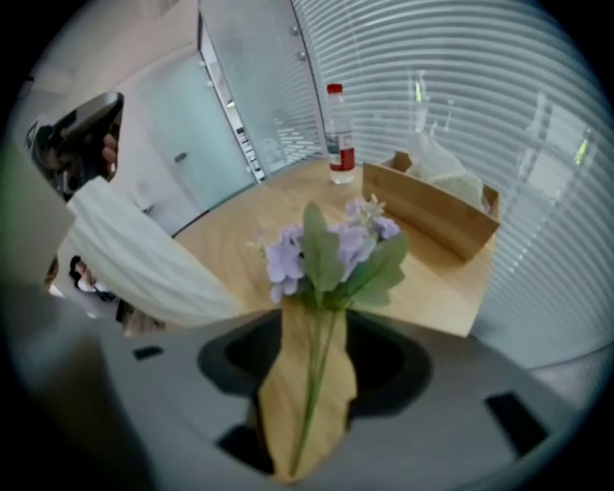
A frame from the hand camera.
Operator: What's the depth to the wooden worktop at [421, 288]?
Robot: 0.14 meters.
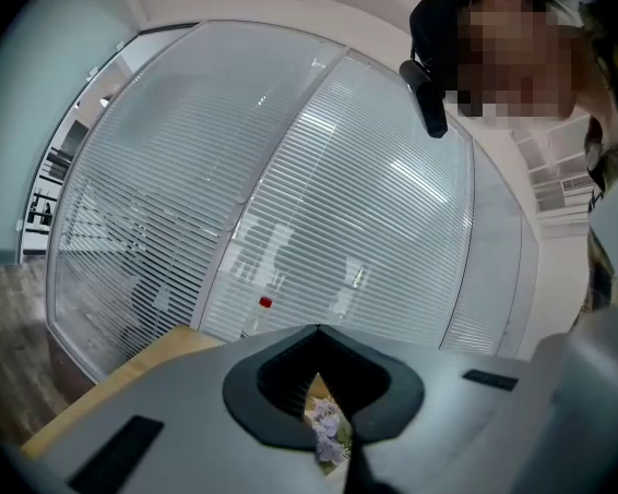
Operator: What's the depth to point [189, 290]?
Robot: 0.47 meters.
